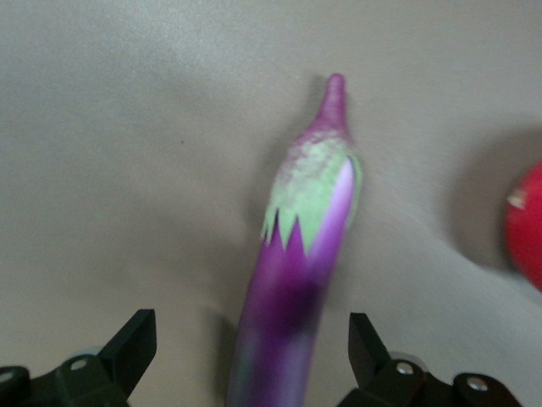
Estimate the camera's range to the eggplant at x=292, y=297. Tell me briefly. The distance between the lens and the eggplant at x=292, y=297 is 13.8 centimeters.
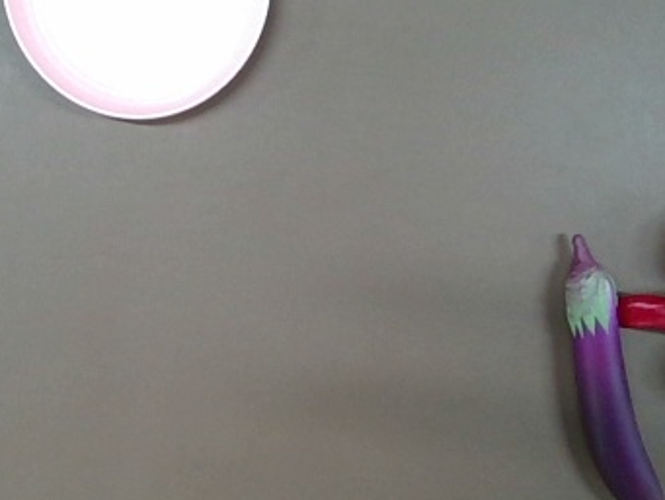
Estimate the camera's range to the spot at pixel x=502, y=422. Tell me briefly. The distance between the lens and the spot at pixel x=502, y=422 is 65.4 centimeters.
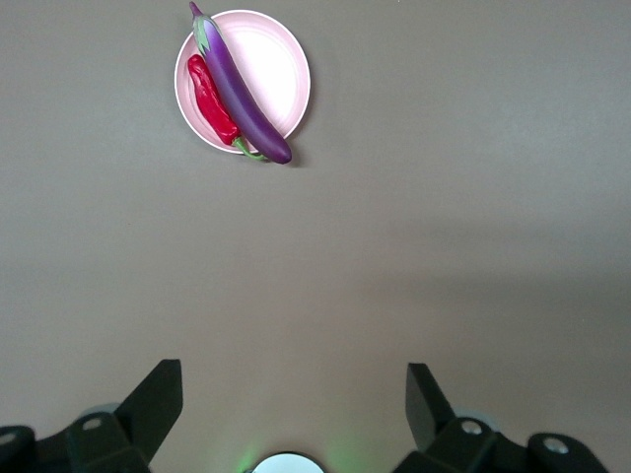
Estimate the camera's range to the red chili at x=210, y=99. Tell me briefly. The distance between the lens and the red chili at x=210, y=99 is 54.4 centimeters.
